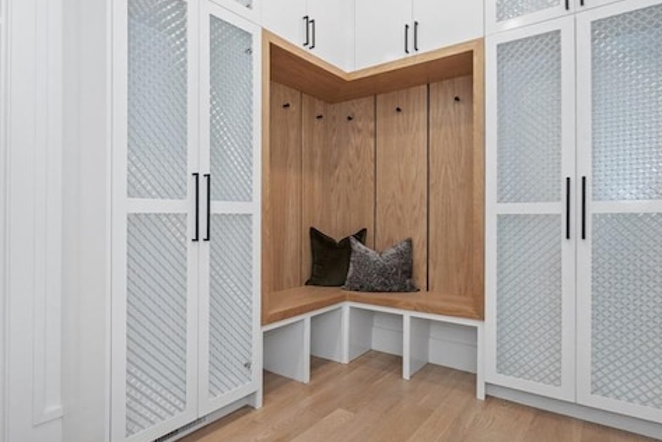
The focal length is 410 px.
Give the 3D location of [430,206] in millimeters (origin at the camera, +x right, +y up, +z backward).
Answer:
(667, 103, -2909)

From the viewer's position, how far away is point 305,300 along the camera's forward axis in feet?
8.19

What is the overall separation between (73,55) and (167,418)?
5.03 feet

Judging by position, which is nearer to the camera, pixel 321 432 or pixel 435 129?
pixel 321 432

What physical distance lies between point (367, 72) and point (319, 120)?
65cm

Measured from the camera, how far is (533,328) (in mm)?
2192

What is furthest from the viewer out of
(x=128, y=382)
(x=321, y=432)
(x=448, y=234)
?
(x=448, y=234)

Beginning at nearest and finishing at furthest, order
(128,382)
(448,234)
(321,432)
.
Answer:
(128,382) → (321,432) → (448,234)

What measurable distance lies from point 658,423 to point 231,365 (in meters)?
1.88

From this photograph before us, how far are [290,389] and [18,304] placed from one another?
1442 millimetres

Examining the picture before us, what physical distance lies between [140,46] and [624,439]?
263 centimetres

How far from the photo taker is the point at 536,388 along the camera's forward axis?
218 centimetres

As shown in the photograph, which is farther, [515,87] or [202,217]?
[515,87]

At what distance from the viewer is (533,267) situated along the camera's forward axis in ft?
7.19

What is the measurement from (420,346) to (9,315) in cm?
227

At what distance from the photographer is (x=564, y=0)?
6.78 ft

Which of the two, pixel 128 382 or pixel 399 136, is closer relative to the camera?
pixel 128 382

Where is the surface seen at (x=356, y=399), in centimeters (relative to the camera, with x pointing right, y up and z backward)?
(13, -96, -227)

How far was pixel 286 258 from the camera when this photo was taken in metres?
2.93

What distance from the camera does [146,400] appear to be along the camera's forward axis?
1578 mm

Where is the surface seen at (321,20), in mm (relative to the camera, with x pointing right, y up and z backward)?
(-70, 1261, -2573)

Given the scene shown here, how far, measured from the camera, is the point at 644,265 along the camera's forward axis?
1948 millimetres

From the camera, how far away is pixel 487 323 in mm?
2296
